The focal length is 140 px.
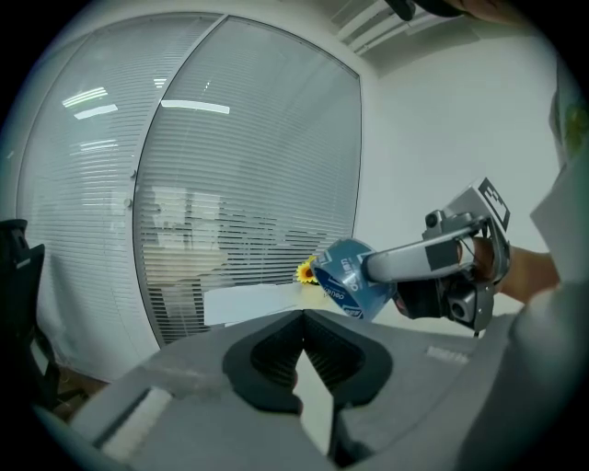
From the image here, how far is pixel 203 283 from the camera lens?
475mm

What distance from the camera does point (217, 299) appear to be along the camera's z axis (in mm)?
414

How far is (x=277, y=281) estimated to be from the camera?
0.621 meters

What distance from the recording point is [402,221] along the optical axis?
595mm

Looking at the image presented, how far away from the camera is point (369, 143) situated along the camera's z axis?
0.715 m

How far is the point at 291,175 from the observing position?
587 mm

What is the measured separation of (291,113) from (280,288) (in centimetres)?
81.0

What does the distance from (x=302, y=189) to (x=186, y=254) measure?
553 mm

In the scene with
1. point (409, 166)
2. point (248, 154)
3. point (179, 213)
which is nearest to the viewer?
point (179, 213)

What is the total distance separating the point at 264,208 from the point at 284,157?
0.800 ft

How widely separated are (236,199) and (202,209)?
12.8 cm

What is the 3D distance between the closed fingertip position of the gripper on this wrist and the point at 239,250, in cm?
48.1

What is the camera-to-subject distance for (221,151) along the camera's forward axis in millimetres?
439

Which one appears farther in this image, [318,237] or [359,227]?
[359,227]

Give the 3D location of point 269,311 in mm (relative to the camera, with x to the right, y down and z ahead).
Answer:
(-88, 244, 410)

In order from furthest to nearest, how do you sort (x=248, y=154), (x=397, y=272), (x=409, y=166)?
(x=409, y=166), (x=248, y=154), (x=397, y=272)

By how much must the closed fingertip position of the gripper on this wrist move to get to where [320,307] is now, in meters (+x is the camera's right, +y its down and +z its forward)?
(0.080, 0.209, 0.359)

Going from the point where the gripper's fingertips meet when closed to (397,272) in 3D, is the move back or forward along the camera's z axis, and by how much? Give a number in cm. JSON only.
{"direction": "back", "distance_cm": 2.0}

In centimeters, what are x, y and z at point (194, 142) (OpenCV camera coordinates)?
(-37.3, -34.5, 38.4)

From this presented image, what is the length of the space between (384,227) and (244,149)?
75.7 cm

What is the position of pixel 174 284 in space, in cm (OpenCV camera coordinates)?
(-47.2, 19.0, 41.9)

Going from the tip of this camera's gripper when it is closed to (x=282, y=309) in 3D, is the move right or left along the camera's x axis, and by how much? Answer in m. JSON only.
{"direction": "left", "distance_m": 0.056}

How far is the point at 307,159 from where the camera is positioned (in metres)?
0.613

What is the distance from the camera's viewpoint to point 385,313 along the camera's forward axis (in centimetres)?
45.9

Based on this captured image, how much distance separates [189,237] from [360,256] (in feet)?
1.798
